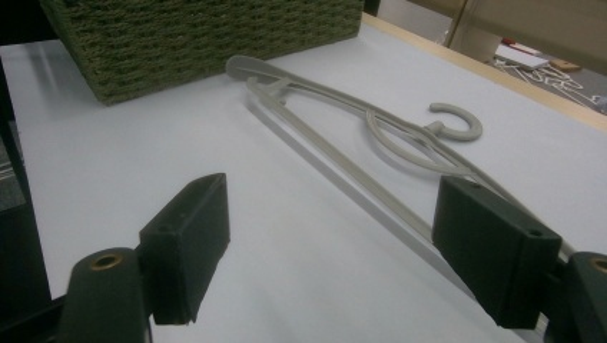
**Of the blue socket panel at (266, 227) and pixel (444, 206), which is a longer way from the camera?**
No blue socket panel in this image.

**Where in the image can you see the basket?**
(199, 36)

